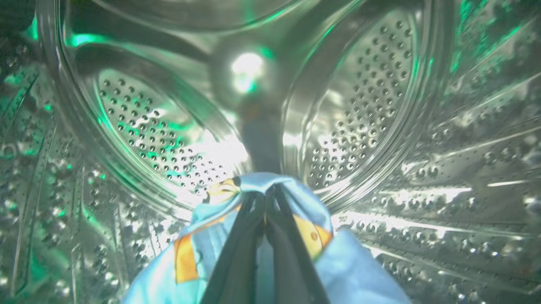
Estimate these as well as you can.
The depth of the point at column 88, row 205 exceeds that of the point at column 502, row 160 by 0.070 m.
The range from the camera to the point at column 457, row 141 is 0.220 m.
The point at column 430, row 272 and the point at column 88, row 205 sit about 0.384 m from each other.
